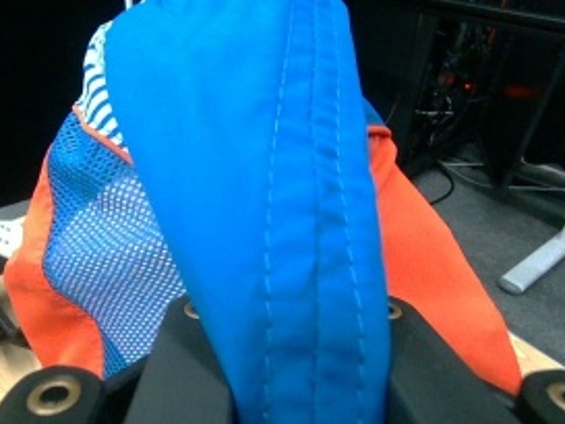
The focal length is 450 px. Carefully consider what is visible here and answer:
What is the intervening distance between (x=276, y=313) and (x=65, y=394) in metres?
0.03

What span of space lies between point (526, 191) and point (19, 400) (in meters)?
2.21

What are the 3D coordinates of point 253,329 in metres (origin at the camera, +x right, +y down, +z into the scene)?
(-0.004, 0.017, 0.064)

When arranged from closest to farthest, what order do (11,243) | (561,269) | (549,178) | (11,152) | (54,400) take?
1. (54,400)
2. (11,243)
3. (11,152)
4. (561,269)
5. (549,178)

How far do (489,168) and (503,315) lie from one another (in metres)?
0.77

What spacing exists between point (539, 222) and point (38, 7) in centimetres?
186.9

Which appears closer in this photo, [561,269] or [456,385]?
[456,385]

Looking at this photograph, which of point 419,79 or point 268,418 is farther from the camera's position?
point 419,79

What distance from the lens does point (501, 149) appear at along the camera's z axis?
6.131ft

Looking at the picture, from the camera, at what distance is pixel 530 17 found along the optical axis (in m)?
0.99

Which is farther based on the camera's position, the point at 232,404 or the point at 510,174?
the point at 510,174

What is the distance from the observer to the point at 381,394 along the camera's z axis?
2.58 inches

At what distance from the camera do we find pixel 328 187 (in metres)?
0.07

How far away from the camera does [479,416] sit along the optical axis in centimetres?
5.9

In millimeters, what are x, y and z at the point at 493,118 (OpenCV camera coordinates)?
(858, -383, 1987)

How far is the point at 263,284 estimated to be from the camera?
6.6 cm

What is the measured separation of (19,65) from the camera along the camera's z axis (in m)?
1.24

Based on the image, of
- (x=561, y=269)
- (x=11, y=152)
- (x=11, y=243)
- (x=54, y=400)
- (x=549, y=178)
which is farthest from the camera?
(x=549, y=178)

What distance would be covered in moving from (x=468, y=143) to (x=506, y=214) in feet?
1.85

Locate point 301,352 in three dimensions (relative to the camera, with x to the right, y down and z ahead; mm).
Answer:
(2, 20, 64)

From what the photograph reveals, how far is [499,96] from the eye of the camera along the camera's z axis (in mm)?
1935

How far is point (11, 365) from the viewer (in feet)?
1.38

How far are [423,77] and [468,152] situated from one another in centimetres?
71.5
